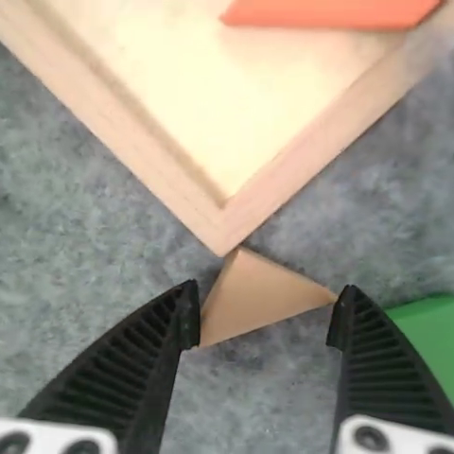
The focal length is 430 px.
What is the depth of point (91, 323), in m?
0.130
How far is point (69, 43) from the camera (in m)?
0.109
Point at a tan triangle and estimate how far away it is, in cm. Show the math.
Pixel: (253, 292)
Edges: (243, 247), (269, 324)
Apparent size = √((269 − 243)² + (324 − 247)²) = 81 px
Physical size ≈ 2.5 cm
Depth = focal length × physical size ÷ apparent size = 430 × 2.5 ÷ 81 = 13.3 cm
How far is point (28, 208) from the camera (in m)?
0.120
